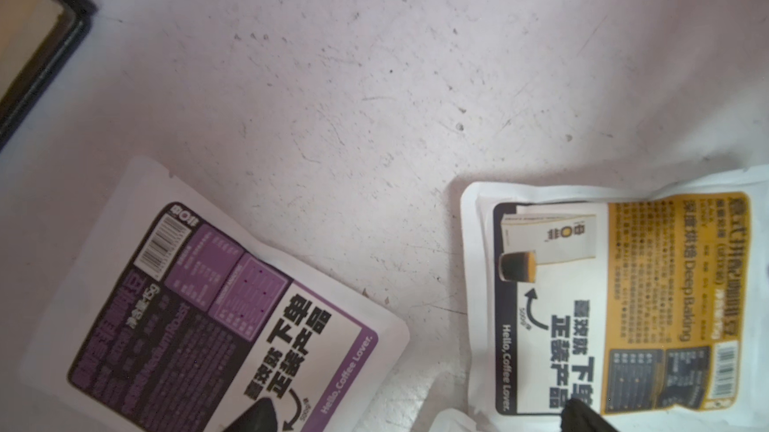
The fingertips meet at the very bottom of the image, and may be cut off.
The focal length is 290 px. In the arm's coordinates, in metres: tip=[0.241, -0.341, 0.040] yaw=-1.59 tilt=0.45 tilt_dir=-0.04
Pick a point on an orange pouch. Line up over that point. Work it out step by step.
Orange pouch: at (618, 301)
Where the gripper would land: (415, 375)
Gap right in the image ≈ 0.075 m
Gap up in the image ≈ 0.032 m
Image right, in the arm's axes = (cos(yaw), sin(yaw)) = (cos(-1.59), sin(-1.59)) = (-0.019, -1.000)
Image up, in the arm's axes = (-sin(yaw), cos(yaw)) = (1.000, -0.019)
Move = gap right × image right + gap up × image up = 0.075 × (-0.019, -1.000) + 0.032 × (1.000, -0.019) = (0.031, -0.076) m
Goal = tip + move = (0.241, -0.341) + (0.031, -0.076) = (0.272, -0.417) m
Distance to move = √(0.031² + (-0.076)²) = 0.082 m
Lined up already (within 0.02 m)? 0.082 ≥ 0.02, so no
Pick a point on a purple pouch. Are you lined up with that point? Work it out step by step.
Purple pouch: at (212, 336)
Where the gripper would land: (415, 375)
Gap right in the image ≈ -0.077 m
Gap up in the image ≈ 0.020 m
Image right, in the arm's axes = (cos(yaw), sin(yaw)) = (cos(-1.59), sin(-1.59)) = (-0.019, -1.000)
Image up, in the arm's axes = (-sin(yaw), cos(yaw)) = (1.000, -0.019)
Move = gap right × image right + gap up × image up = -0.077 × (-0.019, -1.000) + 0.020 × (1.000, -0.019) = (0.021, 0.077) m
Goal = tip + move = (0.241, -0.341) + (0.021, 0.077) = (0.262, -0.264) m
Distance to move = √(0.021² + 0.077²) = 0.080 m
Lined up (within 0.02 m)? 0.080 ≥ 0.02, so no
